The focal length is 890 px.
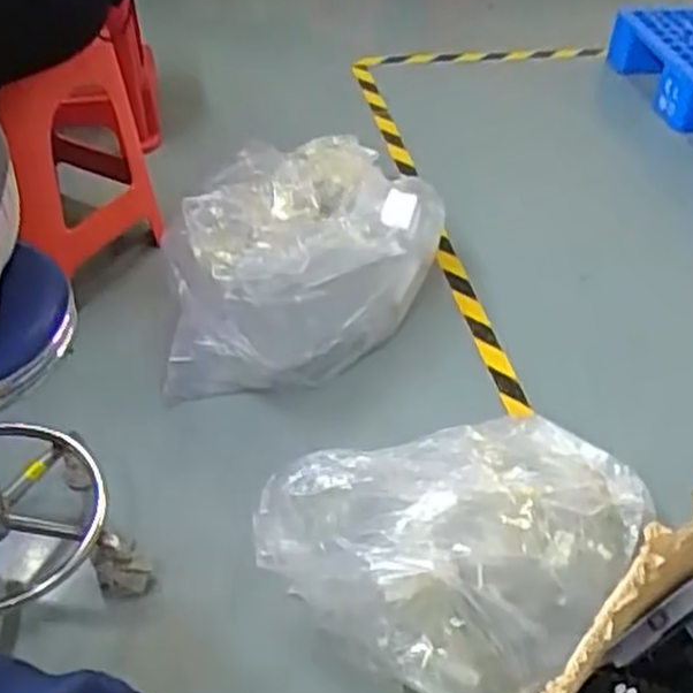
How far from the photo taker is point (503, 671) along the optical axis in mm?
1029

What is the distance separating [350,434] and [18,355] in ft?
2.071

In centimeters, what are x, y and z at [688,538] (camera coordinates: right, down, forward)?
(21.1, 11.8, 54.7)

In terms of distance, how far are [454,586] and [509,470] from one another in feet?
0.592

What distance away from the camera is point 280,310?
4.504 feet

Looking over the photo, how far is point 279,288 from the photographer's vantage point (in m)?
1.351

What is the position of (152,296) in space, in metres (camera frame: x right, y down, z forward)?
(-0.356, -0.092, 1.626)

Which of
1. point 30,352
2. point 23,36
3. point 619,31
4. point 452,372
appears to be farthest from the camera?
point 619,31

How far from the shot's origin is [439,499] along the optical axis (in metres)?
1.046

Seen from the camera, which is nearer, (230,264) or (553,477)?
(553,477)

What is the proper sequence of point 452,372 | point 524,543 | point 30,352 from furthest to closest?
point 452,372, point 524,543, point 30,352

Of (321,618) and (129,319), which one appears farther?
(129,319)

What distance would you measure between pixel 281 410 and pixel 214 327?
175 millimetres

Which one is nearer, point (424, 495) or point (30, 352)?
point (30, 352)

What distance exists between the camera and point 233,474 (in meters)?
1.322

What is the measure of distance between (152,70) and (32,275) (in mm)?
1286

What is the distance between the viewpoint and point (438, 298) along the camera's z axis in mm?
1675

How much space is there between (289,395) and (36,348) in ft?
1.887

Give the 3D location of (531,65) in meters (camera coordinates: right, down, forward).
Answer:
(0.515, -0.784, 2.501)

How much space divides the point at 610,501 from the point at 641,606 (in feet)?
2.017

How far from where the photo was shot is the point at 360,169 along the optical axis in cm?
159.5

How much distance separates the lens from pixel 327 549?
1043mm

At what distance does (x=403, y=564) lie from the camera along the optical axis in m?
1.005
